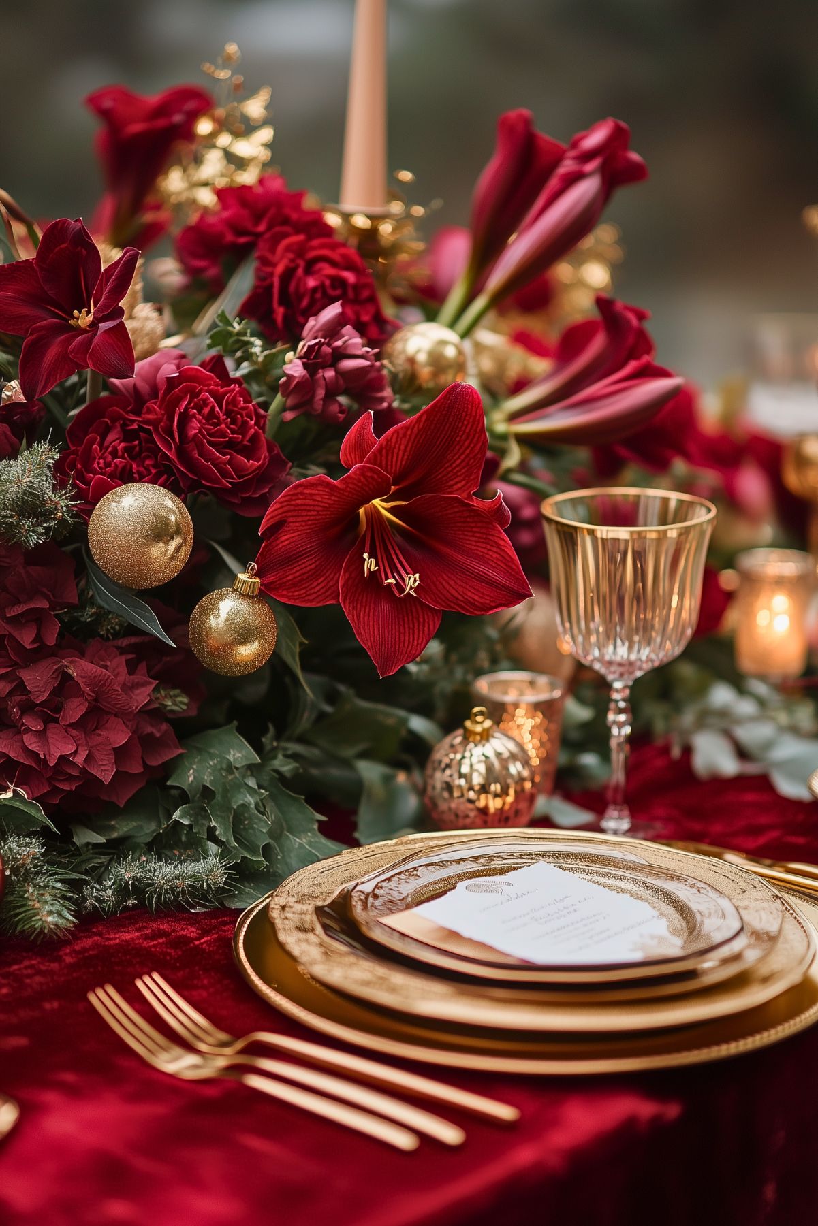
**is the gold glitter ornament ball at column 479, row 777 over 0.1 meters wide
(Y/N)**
N.

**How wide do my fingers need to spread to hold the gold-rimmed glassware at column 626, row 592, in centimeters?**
I'd estimate 8.2 centimeters.

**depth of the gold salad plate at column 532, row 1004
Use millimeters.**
762 millimeters.

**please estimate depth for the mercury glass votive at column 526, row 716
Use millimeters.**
Approximately 1050 millimeters.

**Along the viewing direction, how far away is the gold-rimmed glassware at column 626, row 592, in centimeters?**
Approximately 98.7 centimeters.

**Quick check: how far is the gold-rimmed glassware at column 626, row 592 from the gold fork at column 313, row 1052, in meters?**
The distance is about 0.344 meters.

